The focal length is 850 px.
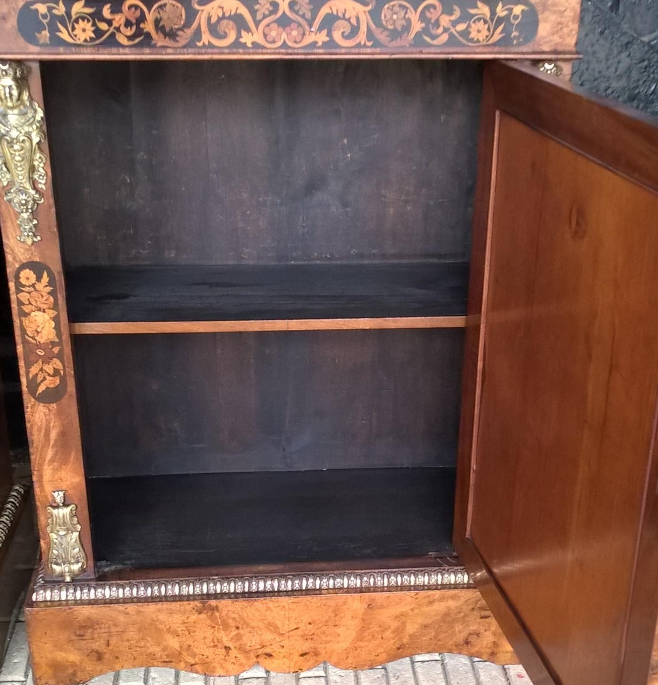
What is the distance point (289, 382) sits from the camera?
73.6 inches

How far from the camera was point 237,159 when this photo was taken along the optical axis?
66.7 inches

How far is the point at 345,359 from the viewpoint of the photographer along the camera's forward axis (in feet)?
6.11

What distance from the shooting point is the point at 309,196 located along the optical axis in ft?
5.67

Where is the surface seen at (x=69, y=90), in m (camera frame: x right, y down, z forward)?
(-0.49, -0.48, 1.62)

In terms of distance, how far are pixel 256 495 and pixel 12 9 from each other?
1034mm

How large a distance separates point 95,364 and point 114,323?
45cm

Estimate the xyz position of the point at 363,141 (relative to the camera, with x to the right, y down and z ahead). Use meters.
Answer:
(0.07, -0.40, 1.70)

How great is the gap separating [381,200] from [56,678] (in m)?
1.09

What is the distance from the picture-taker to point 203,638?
1.54m

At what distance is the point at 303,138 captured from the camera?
169cm

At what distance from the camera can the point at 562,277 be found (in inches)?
41.6

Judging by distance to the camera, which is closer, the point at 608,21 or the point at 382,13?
the point at 382,13

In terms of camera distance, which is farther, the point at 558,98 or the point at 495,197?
the point at 495,197

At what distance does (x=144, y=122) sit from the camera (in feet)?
5.42

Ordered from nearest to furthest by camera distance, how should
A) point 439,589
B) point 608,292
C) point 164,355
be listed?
point 608,292
point 439,589
point 164,355

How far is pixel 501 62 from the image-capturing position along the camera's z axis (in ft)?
4.10

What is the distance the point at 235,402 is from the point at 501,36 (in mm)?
973

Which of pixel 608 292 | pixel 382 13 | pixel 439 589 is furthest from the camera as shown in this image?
pixel 439 589

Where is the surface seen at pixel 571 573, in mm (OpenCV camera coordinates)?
(306, 290, 1070)

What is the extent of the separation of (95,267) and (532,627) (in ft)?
3.52

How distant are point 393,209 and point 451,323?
0.39 meters

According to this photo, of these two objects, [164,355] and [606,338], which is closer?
[606,338]
